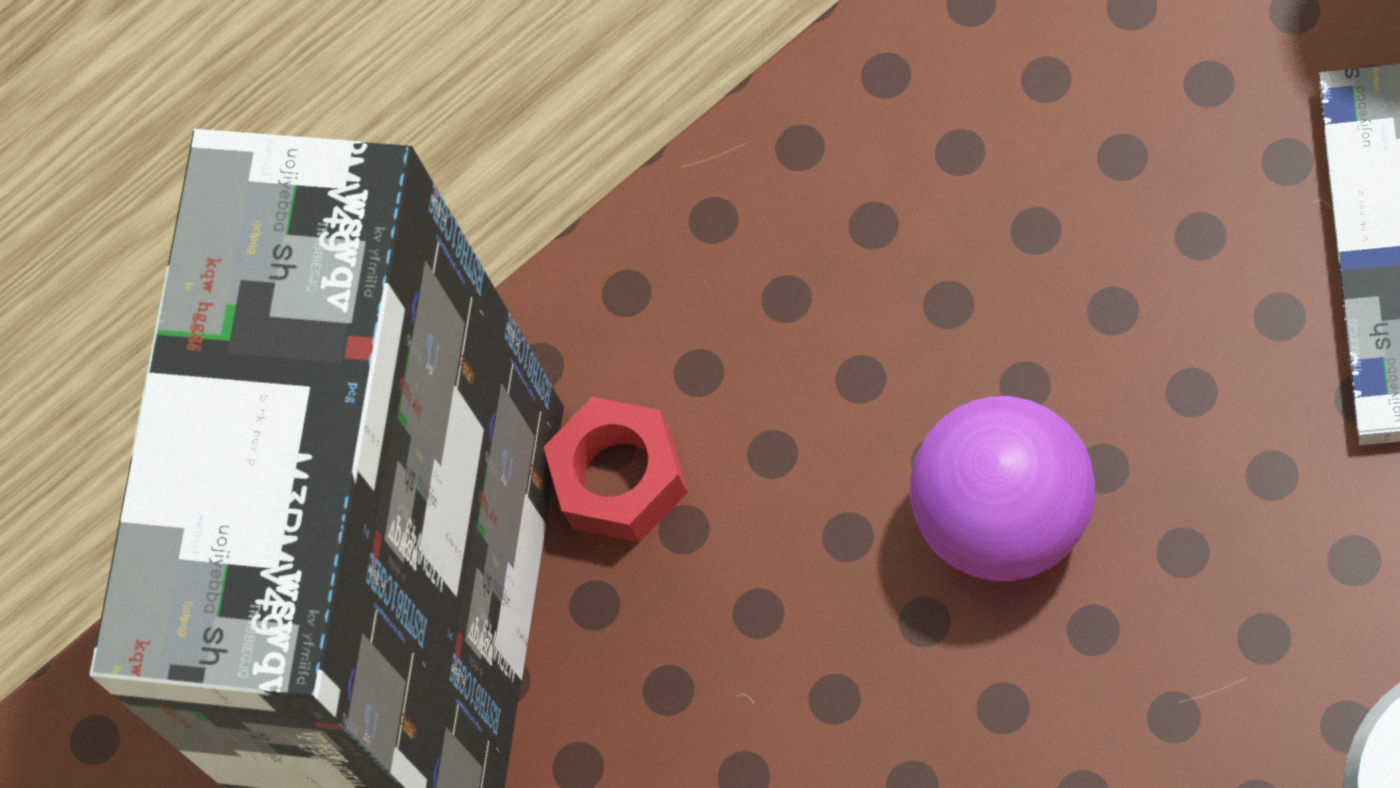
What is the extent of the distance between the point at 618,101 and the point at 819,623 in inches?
43.27

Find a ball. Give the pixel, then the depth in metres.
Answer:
(1002, 488), 1.175 metres

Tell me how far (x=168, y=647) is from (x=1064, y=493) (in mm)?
300

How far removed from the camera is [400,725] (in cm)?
109.2

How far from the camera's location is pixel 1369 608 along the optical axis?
120.3 cm

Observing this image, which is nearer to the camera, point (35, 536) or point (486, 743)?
point (486, 743)

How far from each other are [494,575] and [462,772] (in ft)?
0.202

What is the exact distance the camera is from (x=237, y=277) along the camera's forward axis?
3.433ft

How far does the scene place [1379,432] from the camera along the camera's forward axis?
47.62 inches

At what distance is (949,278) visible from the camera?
1258 mm

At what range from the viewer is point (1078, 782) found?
1.200 meters

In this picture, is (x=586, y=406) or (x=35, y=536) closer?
(x=586, y=406)

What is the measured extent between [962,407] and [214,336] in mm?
263

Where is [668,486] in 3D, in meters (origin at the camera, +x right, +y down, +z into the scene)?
(-0.010, 0.029, 1.230)

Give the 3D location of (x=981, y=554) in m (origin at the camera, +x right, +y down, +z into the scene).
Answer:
(0.085, 0.049, 1.184)

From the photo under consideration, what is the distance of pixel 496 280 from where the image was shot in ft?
7.454

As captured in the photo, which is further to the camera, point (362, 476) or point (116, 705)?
point (116, 705)

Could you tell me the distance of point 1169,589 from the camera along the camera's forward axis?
121.5cm
